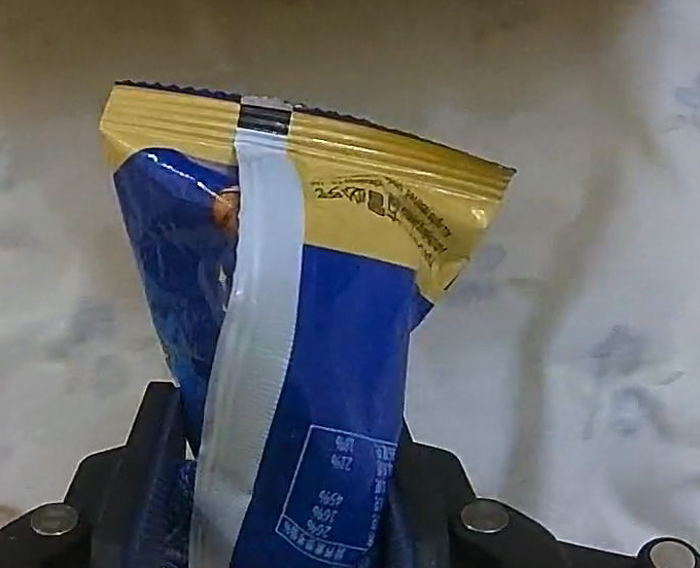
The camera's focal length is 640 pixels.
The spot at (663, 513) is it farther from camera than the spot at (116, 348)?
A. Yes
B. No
B
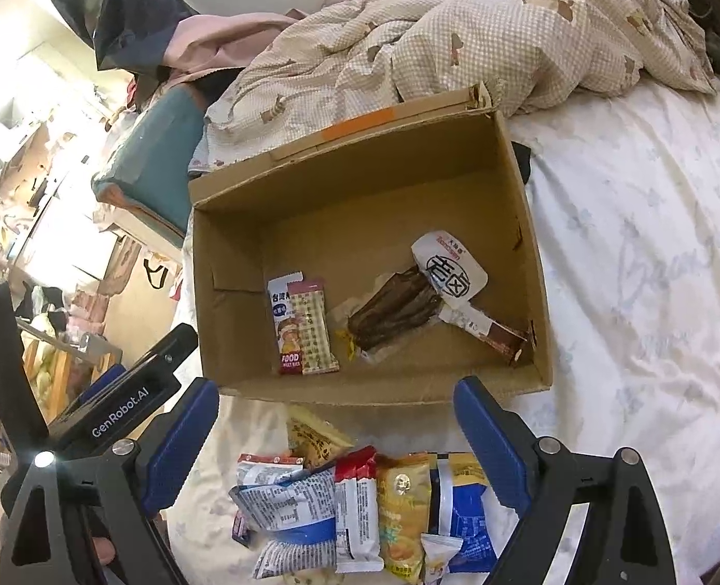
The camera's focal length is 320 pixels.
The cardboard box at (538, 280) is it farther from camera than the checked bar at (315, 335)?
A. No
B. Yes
A
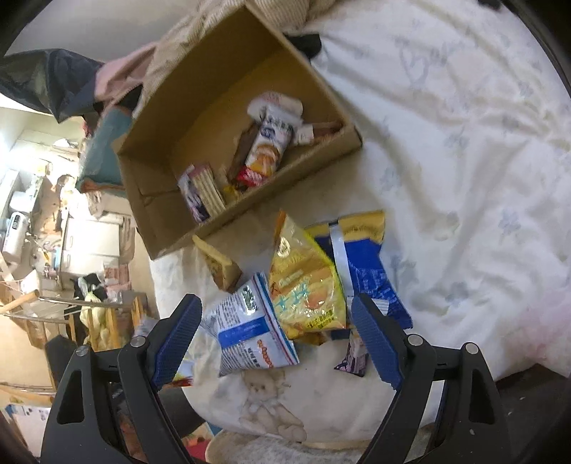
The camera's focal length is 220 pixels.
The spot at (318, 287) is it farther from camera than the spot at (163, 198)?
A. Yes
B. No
B
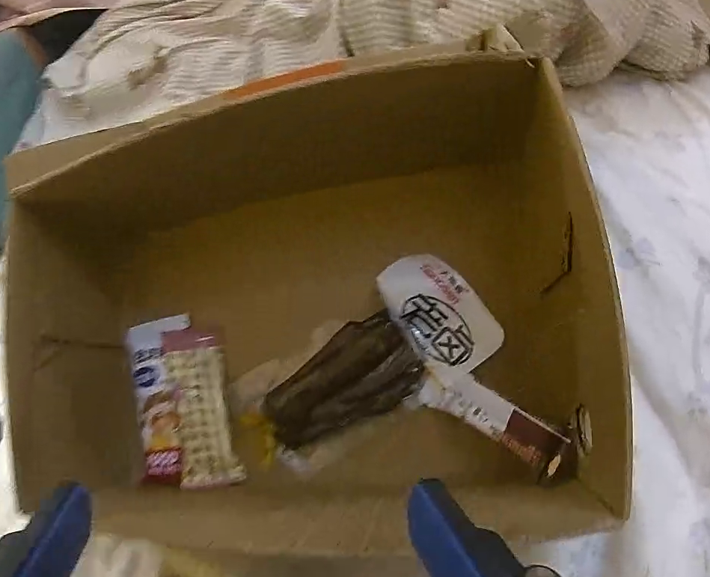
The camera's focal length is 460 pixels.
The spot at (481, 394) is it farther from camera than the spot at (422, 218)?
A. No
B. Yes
A
